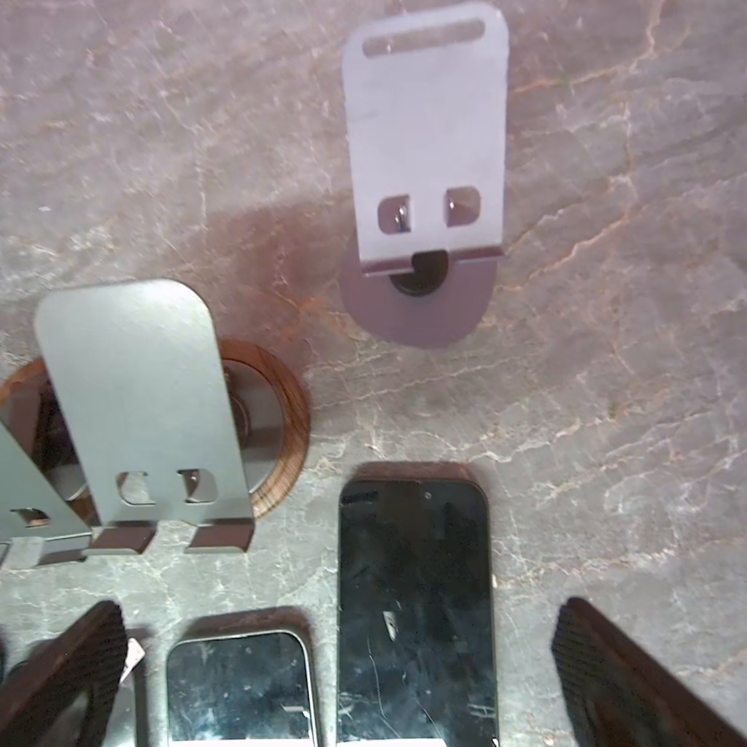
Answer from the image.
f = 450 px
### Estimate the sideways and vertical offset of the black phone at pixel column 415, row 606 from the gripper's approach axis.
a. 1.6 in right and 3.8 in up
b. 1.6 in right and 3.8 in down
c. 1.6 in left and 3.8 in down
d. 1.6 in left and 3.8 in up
b.

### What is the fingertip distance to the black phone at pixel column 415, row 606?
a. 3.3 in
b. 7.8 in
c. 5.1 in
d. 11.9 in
c.

